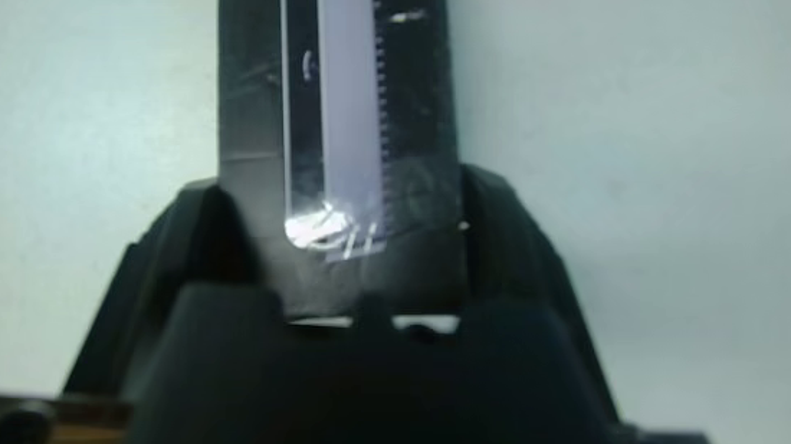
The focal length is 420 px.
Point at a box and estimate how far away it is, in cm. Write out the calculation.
Pixel: (340, 163)
Endpoints: (218, 99), (451, 85)
Size in pixels = √((451 − 218)² + (99 − 85)²) = 233 px
Actual size ≈ 5.7 cm
Distance = focal length × actual size ÷ size in pixels = 420 × 5.7 ÷ 233 = 10.3 cm
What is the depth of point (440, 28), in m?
0.103
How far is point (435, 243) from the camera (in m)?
0.096
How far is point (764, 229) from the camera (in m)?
0.148
